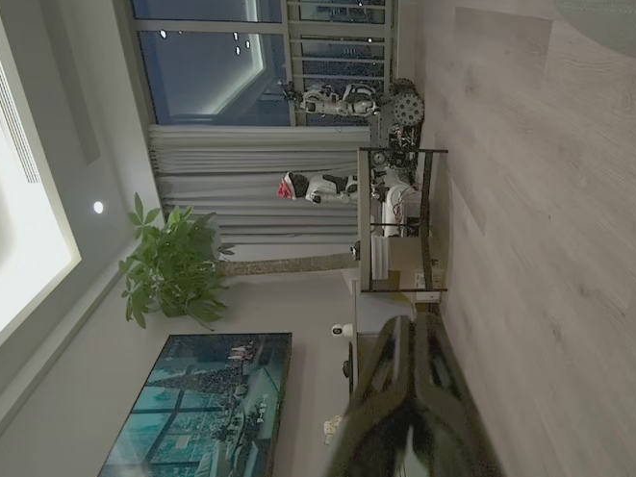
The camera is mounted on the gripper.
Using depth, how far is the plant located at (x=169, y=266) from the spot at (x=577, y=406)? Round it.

about 3.2 metres

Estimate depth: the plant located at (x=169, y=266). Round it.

about 3.7 metres

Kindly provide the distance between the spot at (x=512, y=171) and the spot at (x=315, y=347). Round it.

about 1.9 metres

